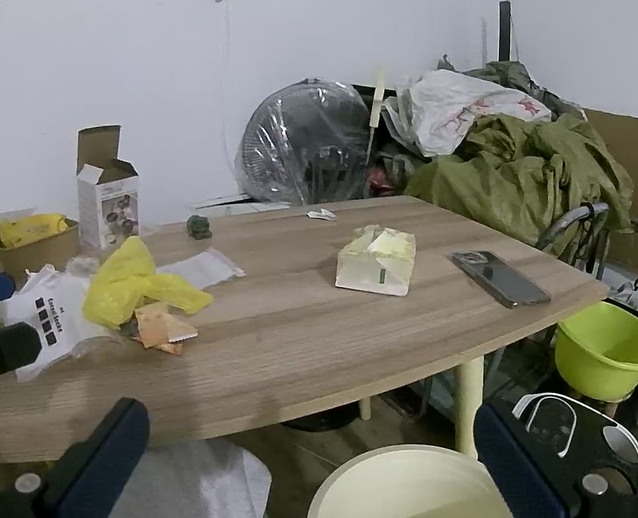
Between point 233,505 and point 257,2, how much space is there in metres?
1.169

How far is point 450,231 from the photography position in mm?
707

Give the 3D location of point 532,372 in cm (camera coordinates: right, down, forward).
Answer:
(79.9, 40.5, 121.7)

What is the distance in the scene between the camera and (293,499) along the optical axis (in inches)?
35.27

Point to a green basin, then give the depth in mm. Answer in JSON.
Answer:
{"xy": [609, 348], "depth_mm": 984}

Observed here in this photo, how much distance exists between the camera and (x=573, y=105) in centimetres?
114.3

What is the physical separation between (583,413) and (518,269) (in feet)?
1.700

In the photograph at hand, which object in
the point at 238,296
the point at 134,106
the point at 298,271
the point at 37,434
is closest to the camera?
the point at 37,434

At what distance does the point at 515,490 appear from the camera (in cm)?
7.4

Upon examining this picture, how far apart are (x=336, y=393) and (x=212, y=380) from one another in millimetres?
110

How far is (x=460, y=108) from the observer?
1.013 m

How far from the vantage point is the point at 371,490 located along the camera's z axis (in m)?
0.397

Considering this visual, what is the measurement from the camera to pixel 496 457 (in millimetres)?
86

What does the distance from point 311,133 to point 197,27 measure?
1.447 feet

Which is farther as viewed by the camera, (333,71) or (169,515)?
(333,71)

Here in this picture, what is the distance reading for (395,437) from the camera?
1.112 metres

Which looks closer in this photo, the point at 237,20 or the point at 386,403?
the point at 237,20

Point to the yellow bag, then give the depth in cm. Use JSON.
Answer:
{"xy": [136, 286], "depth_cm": 36.2}

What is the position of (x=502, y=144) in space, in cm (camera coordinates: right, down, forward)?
(49.0, -31.4, 90.8)
